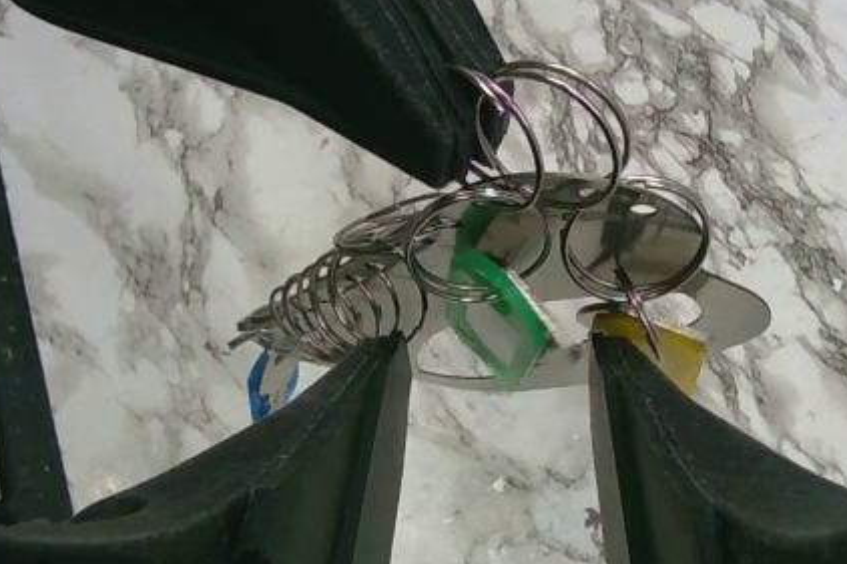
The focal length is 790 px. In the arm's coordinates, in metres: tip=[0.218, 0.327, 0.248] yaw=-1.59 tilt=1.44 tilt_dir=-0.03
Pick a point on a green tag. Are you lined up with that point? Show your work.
Green tag: at (504, 330)
Spot straight below the gripper: (495, 357)
Gap right in the image ≈ 0.002 m
Gap up in the image ≈ 0.002 m
Image right, in the arm's axes = (cos(yaw), sin(yaw)) = (cos(-1.59), sin(-1.59)) = (-0.019, -1.000)
Image up, in the arm's axes = (-sin(yaw), cos(yaw)) = (1.000, -0.019)
Move = gap right × image right + gap up × image up = 0.002 × (-0.019, -1.000) + 0.002 × (1.000, -0.019) = (0.002, -0.002) m
Target = tip + move = (0.218, 0.327) + (0.002, -0.002) = (0.220, 0.325) m
Distance to move = √(0.002² + (-0.002)²) = 0.003 m
Lined up (within 0.02 m)? 0.003 < 0.02, so yes
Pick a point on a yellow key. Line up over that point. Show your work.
Yellow key: at (683, 350)
Spot straight below the gripper: (495, 357)
Gap right in the image ≈ 0.037 m
Gap up in the image ≈ 0.003 m
Image right, in the arm's axes = (cos(yaw), sin(yaw)) = (cos(-1.59), sin(-1.59)) = (-0.019, -1.000)
Image up, in the arm's axes = (-sin(yaw), cos(yaw)) = (1.000, -0.019)
Move = gap right × image right + gap up × image up = 0.037 × (-0.019, -1.000) + 0.003 × (1.000, -0.019) = (0.002, -0.037) m
Target = tip + move = (0.218, 0.327) + (0.002, -0.037) = (0.220, 0.290) m
Distance to move = √(0.002² + (-0.037)²) = 0.037 m
Already lined up (within 0.02 m)? 0.037 ≥ 0.02, so no
